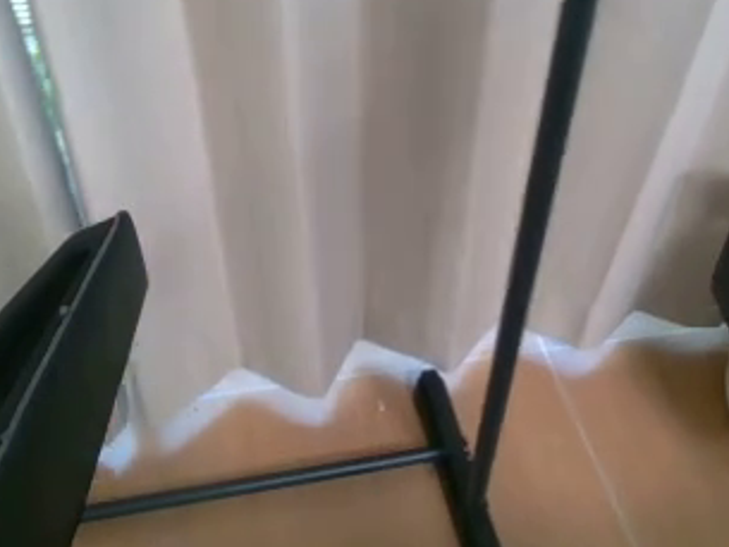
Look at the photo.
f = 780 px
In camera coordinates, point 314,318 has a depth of 89 centimetres.
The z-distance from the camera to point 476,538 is 86 centimetres.
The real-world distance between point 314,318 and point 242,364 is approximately 17 centimetres.
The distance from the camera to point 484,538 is 86 centimetres.
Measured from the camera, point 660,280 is 106 centimetres away.
